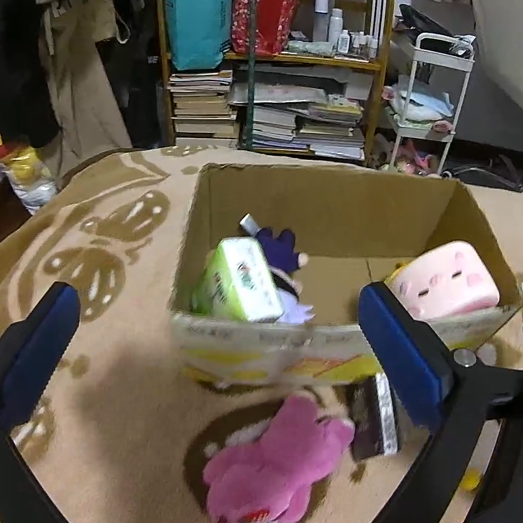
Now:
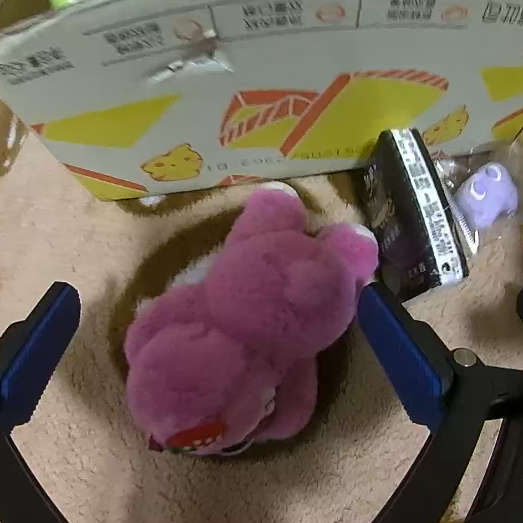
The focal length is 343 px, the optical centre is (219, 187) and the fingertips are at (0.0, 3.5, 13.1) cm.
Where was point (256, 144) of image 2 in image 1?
[300, 372]
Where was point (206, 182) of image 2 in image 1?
[261, 382]
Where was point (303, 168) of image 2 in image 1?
[320, 382]
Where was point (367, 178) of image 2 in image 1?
[356, 393]
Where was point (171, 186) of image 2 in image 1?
[238, 381]
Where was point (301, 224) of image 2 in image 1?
[315, 415]
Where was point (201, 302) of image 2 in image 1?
[259, 453]
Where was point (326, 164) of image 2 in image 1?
[334, 382]
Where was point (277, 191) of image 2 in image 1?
[304, 396]
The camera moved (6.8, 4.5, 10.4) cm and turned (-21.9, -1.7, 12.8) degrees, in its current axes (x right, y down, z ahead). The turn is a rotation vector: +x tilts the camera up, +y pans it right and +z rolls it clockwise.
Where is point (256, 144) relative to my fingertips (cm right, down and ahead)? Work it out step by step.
Match in image 1: (300, 372)
Lens distortion: too large to triangulate
Depth by eye ≈ 13.7 cm
Right of the camera = (x − centre x) × depth ÷ focal length = (256 − 219) × 13.7 ÷ 343 = 1.5 cm
Down from the camera = (y − centre y) × depth ÷ focal length = (144 − 187) × 13.7 ÷ 343 = -1.7 cm
Offset = (right, down, depth) − fingertips = (1.5, -1.7, 13.7) − (0.0, 3.5, 13.1) = (1.5, -5.2, 0.6) cm
Between the fingers? no
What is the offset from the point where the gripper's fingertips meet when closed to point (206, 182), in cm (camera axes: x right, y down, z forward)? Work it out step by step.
Match in image 1: (261, 382)
Lens distortion: too large to triangulate
Depth by eye ≈ 16.3 cm
Right of the camera = (x − centre x) × depth ÷ focal length = (206 − 219) × 16.3 ÷ 343 = -0.6 cm
Down from the camera = (y − centre y) × depth ÷ focal length = (182 − 187) × 16.3 ÷ 343 = -0.2 cm
Offset = (right, down, depth) − fingertips = (-0.6, -0.2, 16.3) − (0.0, 3.5, 13.1) = (-0.6, -3.7, 3.2) cm
Between the fingers? no
